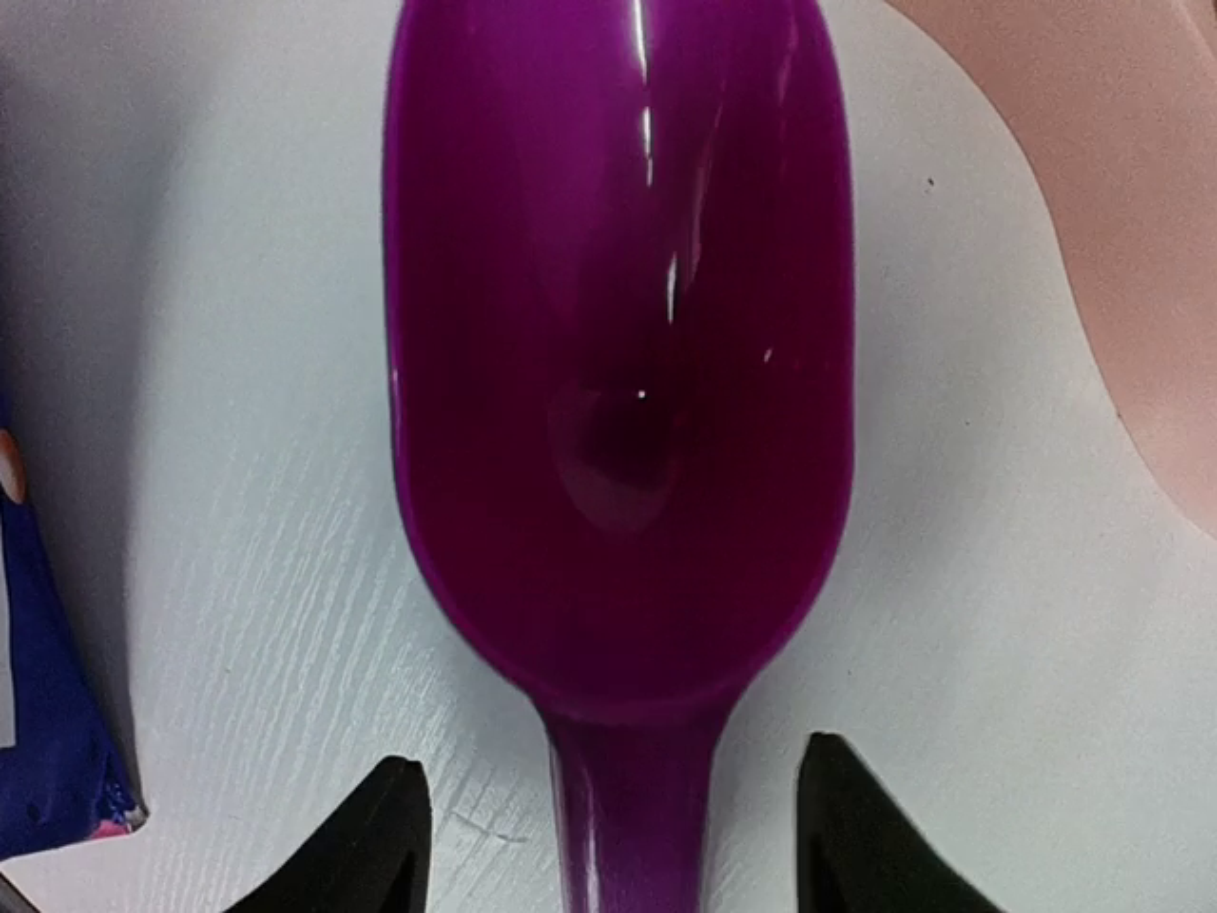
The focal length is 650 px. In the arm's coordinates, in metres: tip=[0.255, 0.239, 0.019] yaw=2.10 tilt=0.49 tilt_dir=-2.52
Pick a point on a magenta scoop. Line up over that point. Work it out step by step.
Magenta scoop: pixel (618, 236)
Spot straight below the gripper: (596, 747)
Offset right in the image ~ 0.006 m
Offset up in the image ~ 0.091 m
Image right, in the arm's axes = (cos(yaw), sin(yaw)) = (cos(2.10), sin(2.10)) = (-0.505, 0.863)
Image up, in the arm's axes = (-sin(yaw), cos(yaw)) = (-0.863, -0.505)
Move = offset right * image right + offset up * image up = 0.006 * (-0.505, 0.863) + 0.091 * (-0.863, -0.505) = (-0.082, -0.041) m
New position = tip + move = (0.255, 0.239) + (-0.082, -0.041) = (0.173, 0.198) m
Length of the move = sqrt((-0.082)**2 + (-0.041)**2) = 0.092 m
Already lined up (within 0.02 m)? 0.092 >= 0.02, so no
